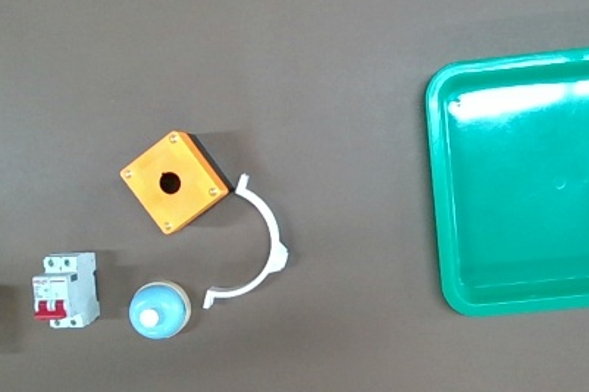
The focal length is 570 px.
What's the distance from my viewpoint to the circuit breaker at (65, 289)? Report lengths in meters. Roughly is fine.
Depth: 0.58 meters.
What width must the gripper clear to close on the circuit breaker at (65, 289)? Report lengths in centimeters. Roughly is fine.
Approximately 6 centimeters.
